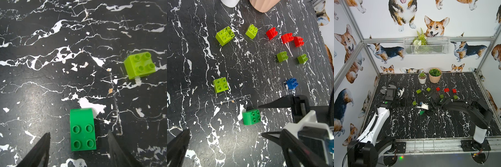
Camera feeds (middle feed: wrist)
**Question:** What margin of depth does the blue brick at pixel [291, 83] have over the spot at [199, 103]? Roughly is fine.
**Answer:** The blue brick at pixel [291, 83] is 0.17 m farther back.

**Question:** Distance from camera: which is greater, the spot at [254, 77] or the spot at [312, 36]?
**Answer:** The spot at [312, 36] sits farther back.

**Question:** Need to know if the spot at [329, 9] is further from the camera than the spot at [228, 24].
**Answer:** Yes.

